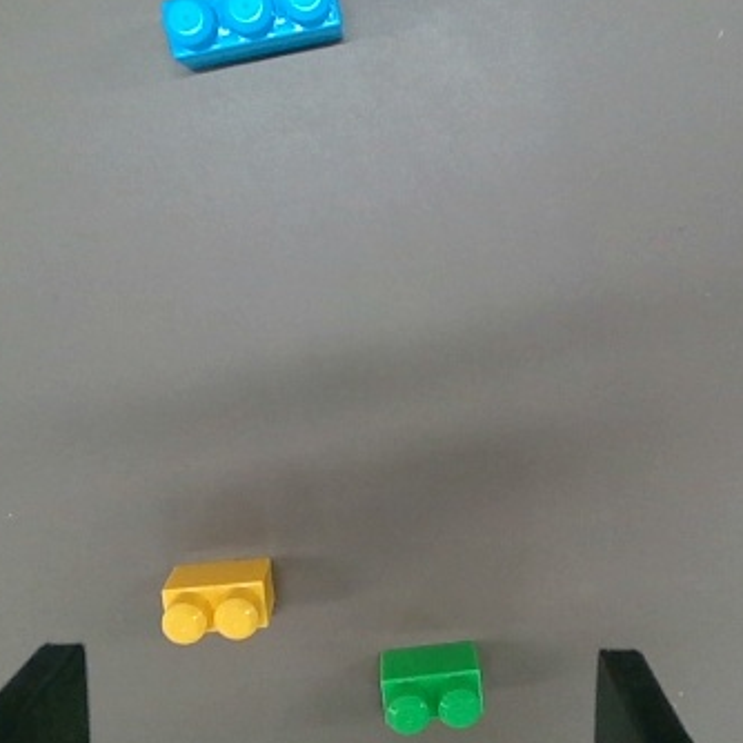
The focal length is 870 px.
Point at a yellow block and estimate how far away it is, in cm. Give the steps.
Pixel: (228, 597)
Edge pixels: (163, 606), (274, 597)
Size in the image = sqrt((274 - 163)^2 + (606 - 597)^2) = 111 px
True size ≈ 6.6 cm
Depth = focal length * true size / size in the image = 870 * 6.6 / 111 = 51.7 cm
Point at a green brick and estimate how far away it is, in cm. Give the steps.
Pixel: (426, 681)
Edge pixels: (381, 694), (480, 682)
Size in the image = sqrt((480 - 381)^2 + (694 - 682)^2) = 100 px
True size ≈ 6.3 cm
Depth = focal length * true size / size in the image = 870 * 6.3 / 100 = 54.8 cm
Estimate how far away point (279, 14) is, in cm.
46.2
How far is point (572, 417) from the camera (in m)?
0.554
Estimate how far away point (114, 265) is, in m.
0.526
